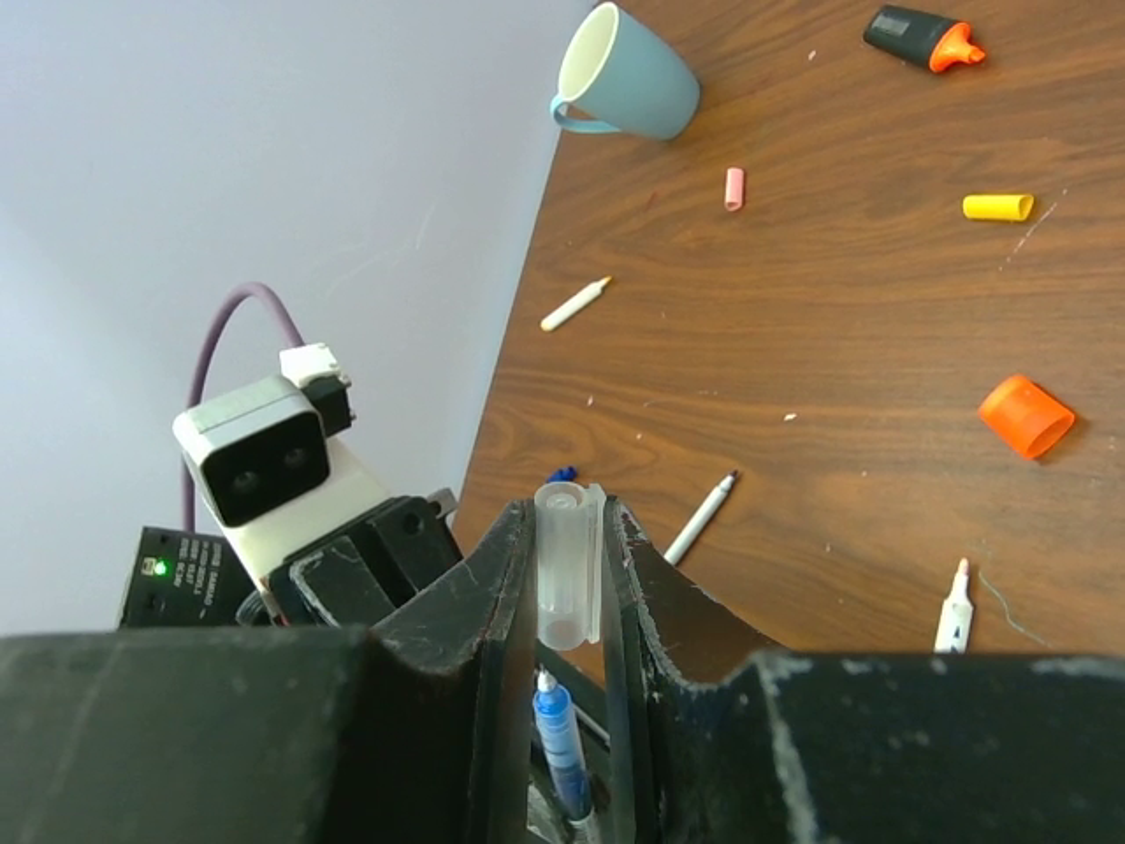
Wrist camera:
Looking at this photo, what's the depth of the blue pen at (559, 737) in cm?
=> That's 17.3 cm.
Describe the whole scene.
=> A dark gripper holds a translucent cap-like piece above a brown wooden table. Pens, a highlighter, loose coloured caps and a light blue mug are spread over the table. On the left, a camera-like device with a purple cable stands in front of a pale wall.
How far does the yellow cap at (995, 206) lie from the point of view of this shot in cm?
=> Depth: 34.7 cm.
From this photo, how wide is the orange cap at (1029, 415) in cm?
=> I'd put it at 3.5 cm.
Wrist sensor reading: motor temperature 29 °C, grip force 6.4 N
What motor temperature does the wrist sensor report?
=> The wrist sensor reports a motor temperature of 29 °C.
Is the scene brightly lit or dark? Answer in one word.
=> Bright
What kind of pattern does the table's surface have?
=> Brown wood grain
